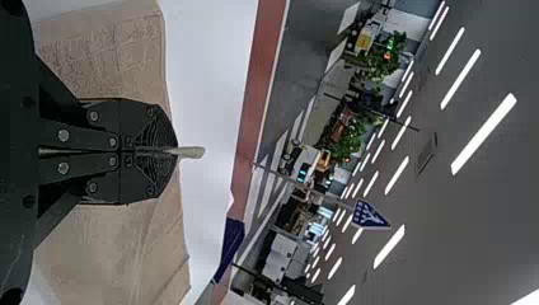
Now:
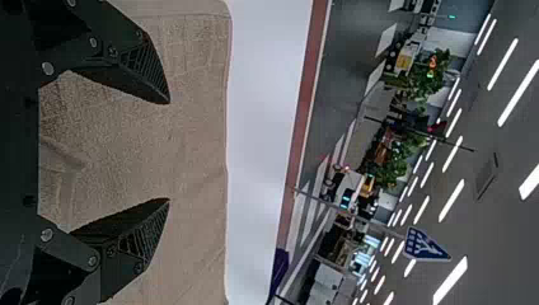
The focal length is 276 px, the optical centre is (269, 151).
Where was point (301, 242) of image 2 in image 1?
[259, 213]
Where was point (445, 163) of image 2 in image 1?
[394, 141]
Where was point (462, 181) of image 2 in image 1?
[406, 157]
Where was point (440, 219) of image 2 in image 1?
[386, 192]
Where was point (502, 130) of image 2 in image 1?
[443, 113]
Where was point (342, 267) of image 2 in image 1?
[297, 236]
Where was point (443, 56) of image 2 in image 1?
[399, 38]
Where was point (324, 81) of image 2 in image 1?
[286, 56]
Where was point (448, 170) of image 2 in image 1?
[396, 148]
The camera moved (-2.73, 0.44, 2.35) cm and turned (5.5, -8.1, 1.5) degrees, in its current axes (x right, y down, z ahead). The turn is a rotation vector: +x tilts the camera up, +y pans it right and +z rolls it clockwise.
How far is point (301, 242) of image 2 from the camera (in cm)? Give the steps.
Same point in image 1: (259, 213)
Lens distortion: small
Corrected for the turn = (259, 213) rotated by (-5.5, 8.1, -1.5) degrees = (300, 242)
Shift in x = 300 - 301 = -1 px, too small to triangulate
Estimated depth ≈ 590.5 cm
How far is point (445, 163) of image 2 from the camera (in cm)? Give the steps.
Same point in image 1: (394, 141)
Lens distortion: small
Corrected for the turn = (394, 141) rotated by (-5.5, 8.1, -1.5) degrees = (445, 164)
Shift in y = 164 - 163 = 1 px, too small to triangulate
Estimated depth ≈ 810.6 cm
